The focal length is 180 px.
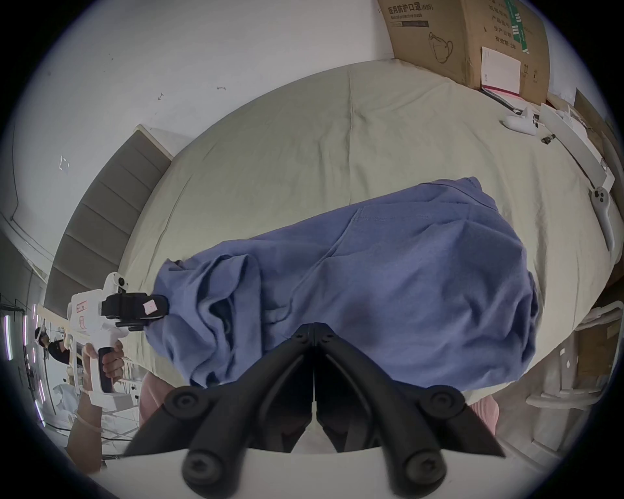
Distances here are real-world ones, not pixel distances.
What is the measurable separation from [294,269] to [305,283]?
2.3 cm

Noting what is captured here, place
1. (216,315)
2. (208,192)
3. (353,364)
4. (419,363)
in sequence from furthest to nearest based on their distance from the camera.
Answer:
(208,192)
(216,315)
(419,363)
(353,364)

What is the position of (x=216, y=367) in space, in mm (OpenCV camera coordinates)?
(-102, 127, 155)

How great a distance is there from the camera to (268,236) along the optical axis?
22.4cm

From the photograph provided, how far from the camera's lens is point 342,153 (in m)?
0.25

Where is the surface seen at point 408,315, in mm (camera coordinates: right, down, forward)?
(83, 57, 139)

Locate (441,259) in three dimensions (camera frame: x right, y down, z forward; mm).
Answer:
(119, 9, 143)

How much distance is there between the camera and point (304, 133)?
322 mm

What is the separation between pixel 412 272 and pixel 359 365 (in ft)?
0.38

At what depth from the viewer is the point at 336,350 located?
0.07 m

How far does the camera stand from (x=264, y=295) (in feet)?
0.62

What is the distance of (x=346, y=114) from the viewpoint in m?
0.31

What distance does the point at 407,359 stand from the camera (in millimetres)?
124

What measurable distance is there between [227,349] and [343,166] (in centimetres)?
27.0

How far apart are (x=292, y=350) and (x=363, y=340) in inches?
3.68

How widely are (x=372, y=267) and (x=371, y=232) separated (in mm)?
41

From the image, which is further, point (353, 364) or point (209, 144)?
point (209, 144)

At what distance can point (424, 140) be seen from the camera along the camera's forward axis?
0.21 m

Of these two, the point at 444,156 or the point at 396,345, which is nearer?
the point at 396,345

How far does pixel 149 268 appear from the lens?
34.8 cm

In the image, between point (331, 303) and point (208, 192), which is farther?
point (208, 192)

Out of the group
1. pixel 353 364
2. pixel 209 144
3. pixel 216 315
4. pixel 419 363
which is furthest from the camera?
pixel 209 144

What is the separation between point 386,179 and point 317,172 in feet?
0.33
